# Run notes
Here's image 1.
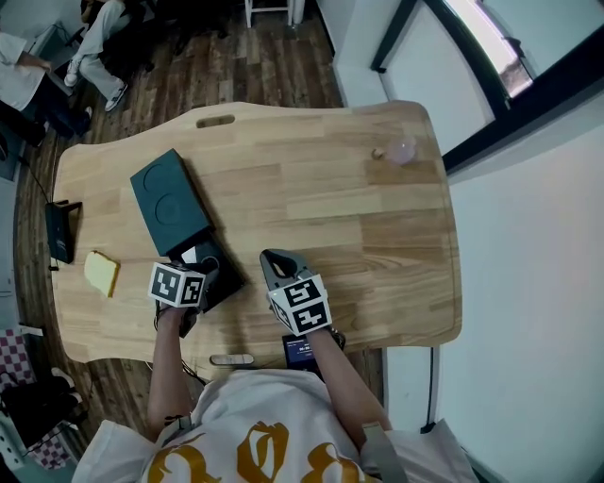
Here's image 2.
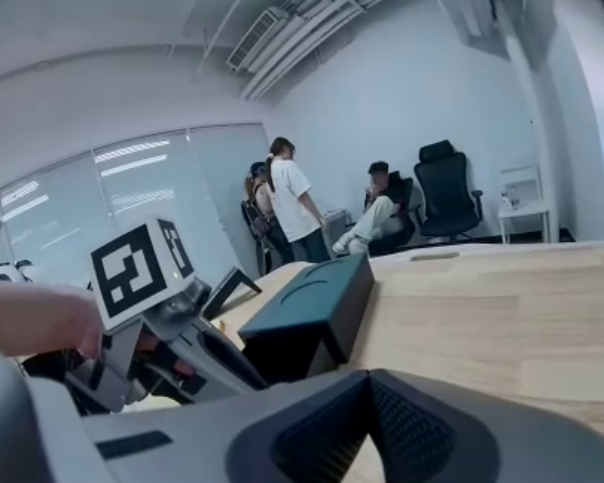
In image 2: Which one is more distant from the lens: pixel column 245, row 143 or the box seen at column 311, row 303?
Pixel column 245, row 143.
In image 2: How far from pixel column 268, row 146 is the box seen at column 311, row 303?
11.4 feet.
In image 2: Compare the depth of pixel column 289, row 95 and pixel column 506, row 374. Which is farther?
Pixel column 289, row 95.
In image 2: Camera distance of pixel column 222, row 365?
0.6 feet.
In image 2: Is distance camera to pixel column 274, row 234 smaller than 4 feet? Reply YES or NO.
NO.
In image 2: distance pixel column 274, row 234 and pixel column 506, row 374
8.8 feet.
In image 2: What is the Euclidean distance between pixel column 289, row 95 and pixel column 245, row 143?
3.1 feet.
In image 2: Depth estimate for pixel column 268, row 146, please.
11.1 feet.
